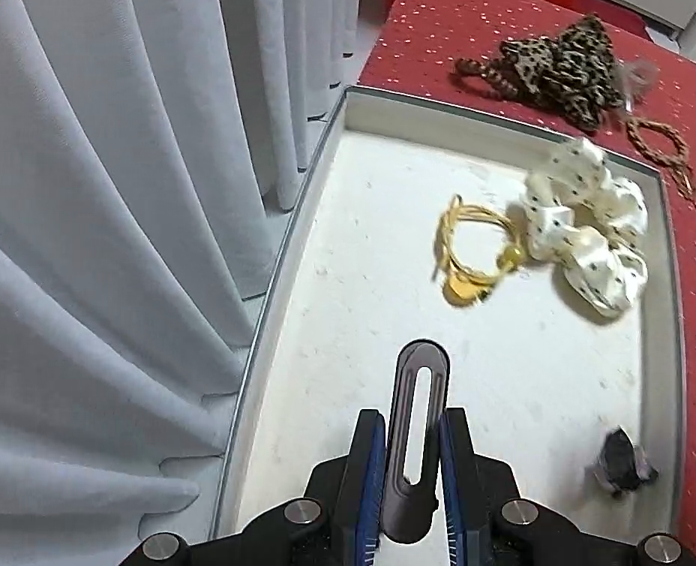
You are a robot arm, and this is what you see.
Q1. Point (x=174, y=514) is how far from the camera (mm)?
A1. roughly 660 millimetres

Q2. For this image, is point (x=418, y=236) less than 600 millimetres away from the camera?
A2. yep

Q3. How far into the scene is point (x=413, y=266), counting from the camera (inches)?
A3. roughly 9.5 inches

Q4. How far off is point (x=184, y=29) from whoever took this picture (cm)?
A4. roughly 33.4 centimetres

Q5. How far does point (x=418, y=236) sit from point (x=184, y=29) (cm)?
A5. roughly 27.4 centimetres

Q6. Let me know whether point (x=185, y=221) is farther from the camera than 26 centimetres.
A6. yep

